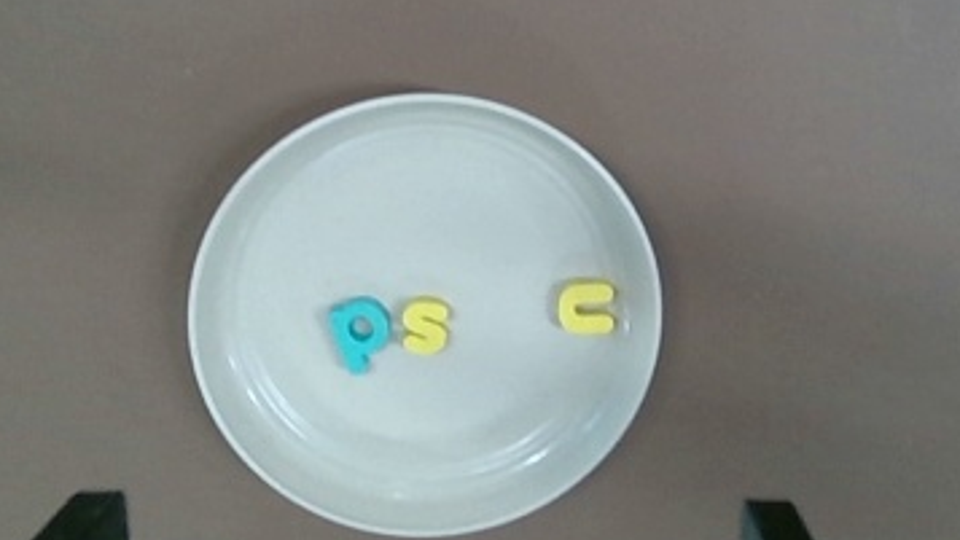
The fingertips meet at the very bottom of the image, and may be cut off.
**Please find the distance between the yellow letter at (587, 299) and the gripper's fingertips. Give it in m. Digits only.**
0.293

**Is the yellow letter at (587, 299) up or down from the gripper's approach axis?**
down

